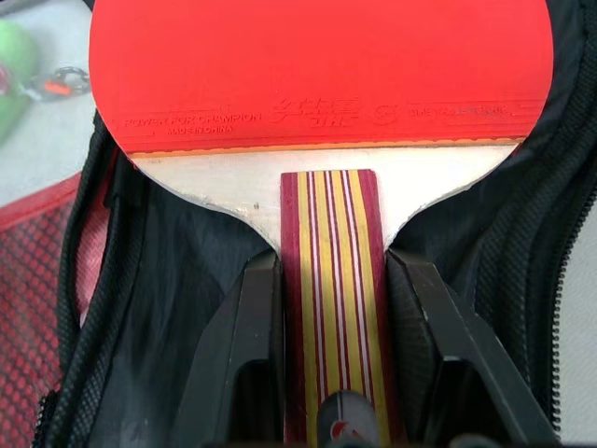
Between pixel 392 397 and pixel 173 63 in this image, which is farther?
pixel 173 63

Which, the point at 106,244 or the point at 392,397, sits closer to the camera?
the point at 392,397

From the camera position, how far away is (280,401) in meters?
0.06

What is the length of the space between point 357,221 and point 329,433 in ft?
0.15

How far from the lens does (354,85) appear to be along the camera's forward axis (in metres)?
0.11

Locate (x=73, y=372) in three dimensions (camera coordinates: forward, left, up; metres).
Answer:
(0.100, 0.061, -0.041)

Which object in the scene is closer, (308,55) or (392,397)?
(392,397)

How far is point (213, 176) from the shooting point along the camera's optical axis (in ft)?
0.34

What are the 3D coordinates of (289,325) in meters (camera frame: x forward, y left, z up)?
(0.082, 0.001, -0.023)

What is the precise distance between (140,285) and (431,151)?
0.10 metres

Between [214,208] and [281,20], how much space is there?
0.06 m

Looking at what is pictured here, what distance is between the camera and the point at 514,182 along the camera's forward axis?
10.7cm

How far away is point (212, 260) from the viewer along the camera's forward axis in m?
0.11

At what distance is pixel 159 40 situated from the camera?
11.1 cm

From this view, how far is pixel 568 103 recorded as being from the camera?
12.1 cm

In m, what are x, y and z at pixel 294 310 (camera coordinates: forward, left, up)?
(0.083, 0.000, -0.019)

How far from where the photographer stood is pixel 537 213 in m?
0.11

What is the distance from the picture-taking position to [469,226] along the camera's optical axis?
10.5cm

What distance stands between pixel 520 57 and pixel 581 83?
0.106 ft

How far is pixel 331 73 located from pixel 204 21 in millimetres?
42

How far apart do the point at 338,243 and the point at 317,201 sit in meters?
0.01
